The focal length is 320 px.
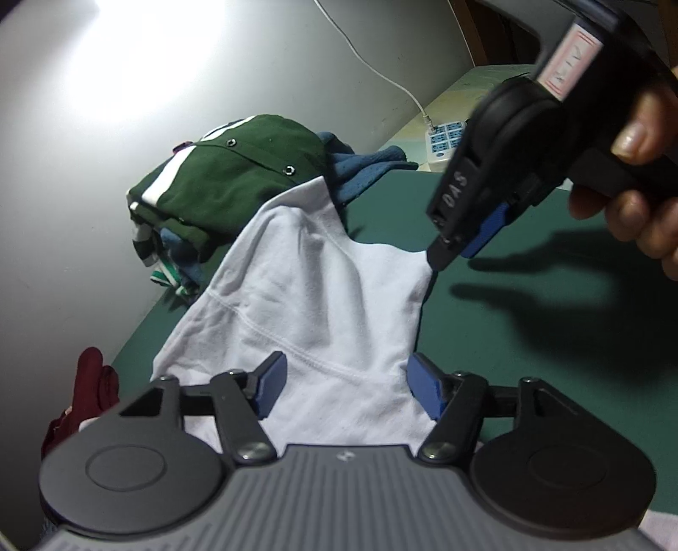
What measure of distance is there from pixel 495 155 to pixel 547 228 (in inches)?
7.29

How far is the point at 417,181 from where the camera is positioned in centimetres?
35.5

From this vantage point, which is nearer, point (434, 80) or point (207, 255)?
point (207, 255)

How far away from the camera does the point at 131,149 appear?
41.4cm

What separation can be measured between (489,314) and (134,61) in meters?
0.648

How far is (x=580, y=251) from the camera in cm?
19.7

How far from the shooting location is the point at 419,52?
0.778 m

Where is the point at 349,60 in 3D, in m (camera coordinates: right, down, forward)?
(0.002, -0.548, 0.642)

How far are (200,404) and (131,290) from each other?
1.687 ft

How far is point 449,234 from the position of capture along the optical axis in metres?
0.137

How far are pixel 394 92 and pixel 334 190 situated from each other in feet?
1.845

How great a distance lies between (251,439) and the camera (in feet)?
0.212

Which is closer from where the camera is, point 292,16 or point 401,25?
point 292,16

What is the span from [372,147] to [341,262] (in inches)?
22.70

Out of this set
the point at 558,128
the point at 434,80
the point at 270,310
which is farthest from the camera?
the point at 434,80

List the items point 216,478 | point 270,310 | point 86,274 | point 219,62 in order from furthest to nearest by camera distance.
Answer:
point 219,62
point 86,274
point 270,310
point 216,478

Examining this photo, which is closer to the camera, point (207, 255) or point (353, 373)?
point (353, 373)

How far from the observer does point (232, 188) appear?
0.321 metres

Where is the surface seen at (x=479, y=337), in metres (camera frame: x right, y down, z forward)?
(0.089, 0.037, 0.202)

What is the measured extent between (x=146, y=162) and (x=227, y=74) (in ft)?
0.750

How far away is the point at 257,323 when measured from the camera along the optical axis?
27.1 centimetres

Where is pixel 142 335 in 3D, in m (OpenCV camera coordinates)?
(-0.356, 0.091, 0.459)

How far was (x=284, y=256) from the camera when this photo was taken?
0.911 feet
